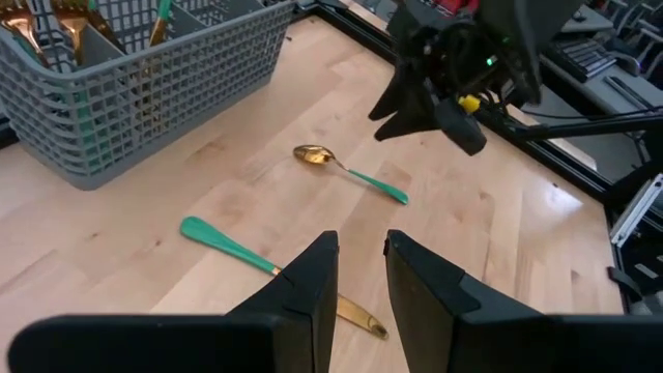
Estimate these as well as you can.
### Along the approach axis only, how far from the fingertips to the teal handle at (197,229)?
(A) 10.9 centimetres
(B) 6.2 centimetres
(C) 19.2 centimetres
C

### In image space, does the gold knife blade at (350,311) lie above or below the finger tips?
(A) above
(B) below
B

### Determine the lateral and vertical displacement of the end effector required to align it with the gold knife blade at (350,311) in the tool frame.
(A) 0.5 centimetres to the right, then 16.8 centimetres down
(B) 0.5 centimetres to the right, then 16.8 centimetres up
A

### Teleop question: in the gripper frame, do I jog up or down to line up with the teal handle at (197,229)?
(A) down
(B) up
A

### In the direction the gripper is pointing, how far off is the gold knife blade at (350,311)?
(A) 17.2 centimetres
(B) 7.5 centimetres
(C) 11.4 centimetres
A

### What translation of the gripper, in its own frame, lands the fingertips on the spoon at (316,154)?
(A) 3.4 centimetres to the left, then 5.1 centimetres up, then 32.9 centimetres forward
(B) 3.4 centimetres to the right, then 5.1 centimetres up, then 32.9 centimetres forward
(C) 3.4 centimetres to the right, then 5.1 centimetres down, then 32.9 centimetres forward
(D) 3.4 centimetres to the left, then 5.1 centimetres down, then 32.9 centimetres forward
D

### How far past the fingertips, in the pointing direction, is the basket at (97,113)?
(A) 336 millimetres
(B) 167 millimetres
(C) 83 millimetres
B

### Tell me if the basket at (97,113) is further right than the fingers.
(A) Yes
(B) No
B

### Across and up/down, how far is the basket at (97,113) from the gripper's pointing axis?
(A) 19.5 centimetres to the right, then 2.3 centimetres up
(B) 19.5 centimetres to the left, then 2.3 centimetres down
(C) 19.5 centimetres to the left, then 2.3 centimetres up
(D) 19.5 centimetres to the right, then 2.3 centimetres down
C

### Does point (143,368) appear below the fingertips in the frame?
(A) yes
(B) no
A

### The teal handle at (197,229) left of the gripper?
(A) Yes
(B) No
A

